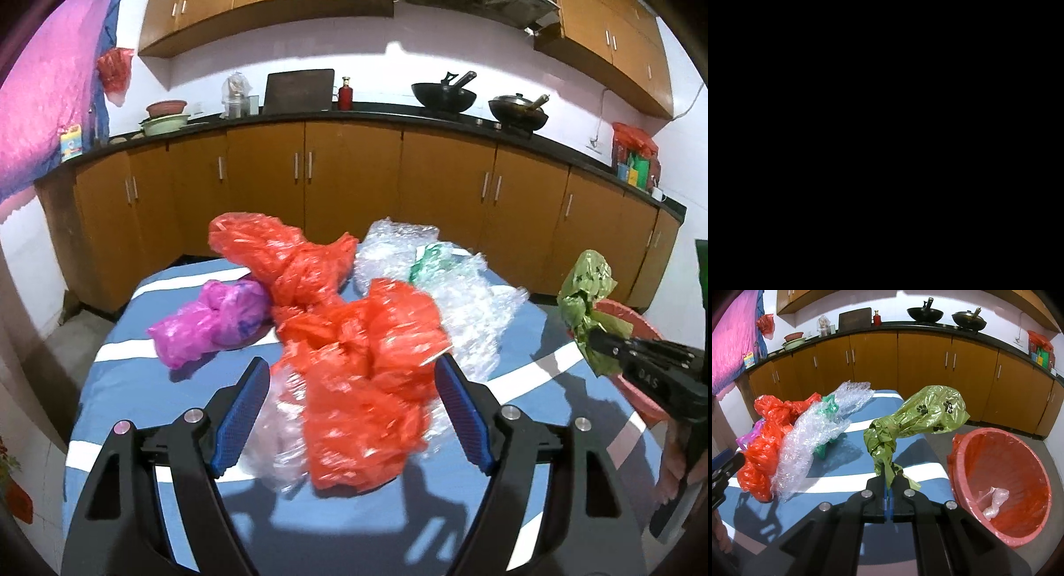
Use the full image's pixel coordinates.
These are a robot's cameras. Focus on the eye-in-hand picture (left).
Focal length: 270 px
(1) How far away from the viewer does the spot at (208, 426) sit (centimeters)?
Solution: Approximately 6.6 cm.
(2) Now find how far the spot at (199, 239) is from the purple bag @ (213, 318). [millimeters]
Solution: Approximately 1294 mm.
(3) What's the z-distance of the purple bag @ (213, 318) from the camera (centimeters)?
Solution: Approximately 22.2 cm.
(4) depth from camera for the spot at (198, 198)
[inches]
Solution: Approximately 45.2 in.
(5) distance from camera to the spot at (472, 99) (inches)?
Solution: Approximately 36.8 in.
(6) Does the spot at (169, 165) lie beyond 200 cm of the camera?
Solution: No.
